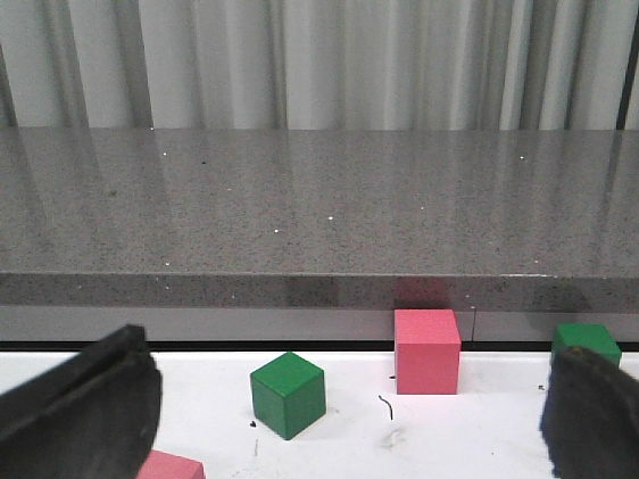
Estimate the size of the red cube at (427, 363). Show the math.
Physical size ≈ 8.0 cm
Opposite edges: (427, 310), (427, 393)
Size in the image = 393 − 310 = 83 px
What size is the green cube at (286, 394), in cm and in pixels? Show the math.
Physical size ≈ 7.4 cm
Opposite edges: (256, 417), (321, 369)
Size in the image = √((321 − 256)² + (417 − 369)²) = 81 px
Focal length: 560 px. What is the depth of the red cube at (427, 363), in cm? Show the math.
Depth = focal length × physical size ÷ size in the image = 560 × 8.0 ÷ 83 = 54.0 cm
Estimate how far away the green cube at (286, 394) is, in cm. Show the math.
Depth = focal length × physical size ÷ size in the image = 560 × 7.4 ÷ 81 = 51.2 cm
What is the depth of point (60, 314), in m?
0.593
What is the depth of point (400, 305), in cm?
58.0
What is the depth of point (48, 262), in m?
0.589
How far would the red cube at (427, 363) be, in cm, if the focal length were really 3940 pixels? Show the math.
Depth = focal length × physical size ÷ size in the image = 3940 × 8.0 ÷ 83 = 379.8 cm
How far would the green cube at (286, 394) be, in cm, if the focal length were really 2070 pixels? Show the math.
Depth = focal length × physical size ÷ size in the image = 2070 × 7.4 ÷ 81 = 189.1 cm
